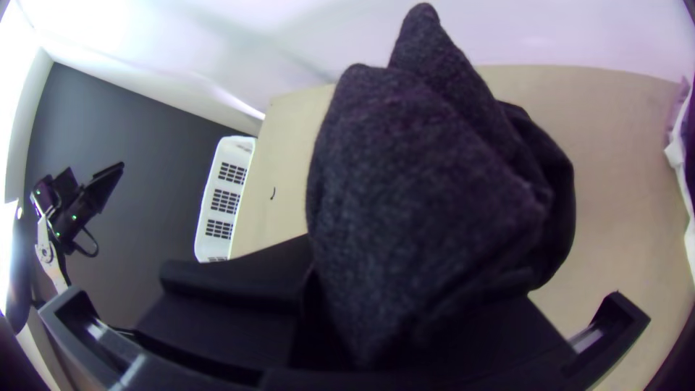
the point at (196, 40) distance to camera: 538 mm
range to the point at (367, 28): 432 mm
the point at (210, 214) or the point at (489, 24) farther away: the point at (210, 214)
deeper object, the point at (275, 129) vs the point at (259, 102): the point at (259, 102)
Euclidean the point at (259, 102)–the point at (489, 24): 906 mm
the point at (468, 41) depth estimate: 361 mm
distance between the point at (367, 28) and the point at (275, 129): 373 mm
